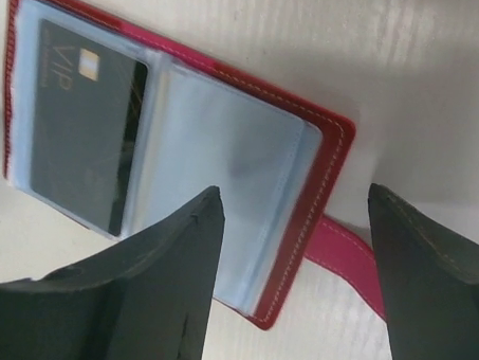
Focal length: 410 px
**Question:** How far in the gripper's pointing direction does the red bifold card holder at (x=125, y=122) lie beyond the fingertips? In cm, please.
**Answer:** About 3.3 centimetres

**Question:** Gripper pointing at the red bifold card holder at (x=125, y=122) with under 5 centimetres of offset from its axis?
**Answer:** No

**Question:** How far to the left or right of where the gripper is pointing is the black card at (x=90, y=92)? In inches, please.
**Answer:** Left 3.4 inches

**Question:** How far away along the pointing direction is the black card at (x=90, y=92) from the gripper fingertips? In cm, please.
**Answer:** About 4.3 centimetres

